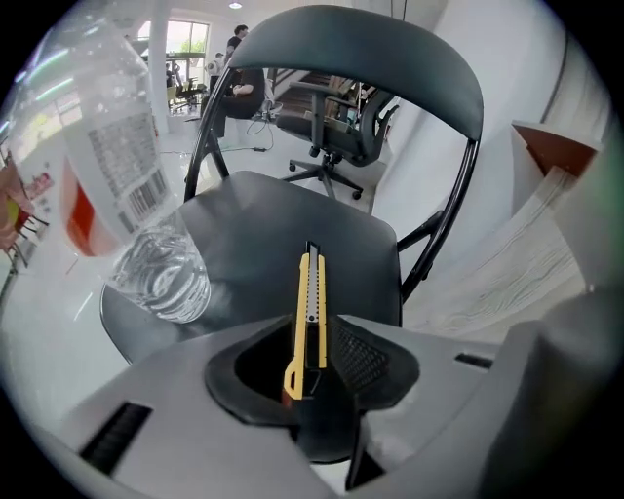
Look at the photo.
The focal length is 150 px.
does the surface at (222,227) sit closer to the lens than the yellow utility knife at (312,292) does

No

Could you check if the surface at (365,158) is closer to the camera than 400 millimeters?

No

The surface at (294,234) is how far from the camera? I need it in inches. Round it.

Around 8 inches

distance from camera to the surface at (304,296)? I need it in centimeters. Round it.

Around 14 centimeters

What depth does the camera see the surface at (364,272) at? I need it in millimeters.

Around 197 millimeters

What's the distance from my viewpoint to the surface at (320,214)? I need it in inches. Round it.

Around 10 inches

